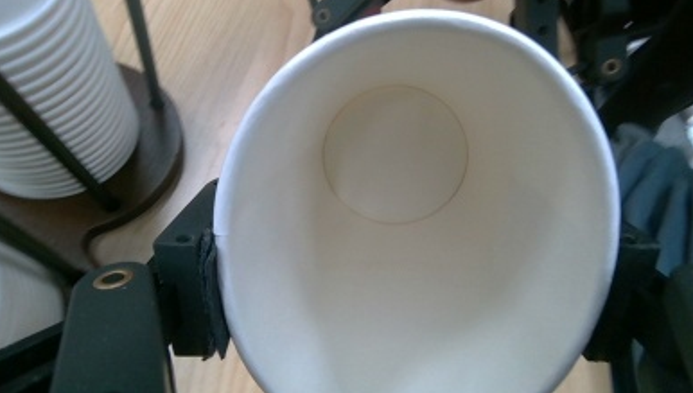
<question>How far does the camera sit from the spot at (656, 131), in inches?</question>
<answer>14.4 inches</answer>
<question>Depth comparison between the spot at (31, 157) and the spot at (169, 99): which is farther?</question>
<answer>The spot at (169, 99)</answer>
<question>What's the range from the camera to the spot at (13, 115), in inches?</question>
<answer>4.6 inches</answer>
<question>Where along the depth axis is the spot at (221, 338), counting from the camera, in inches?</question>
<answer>2.4 inches</answer>
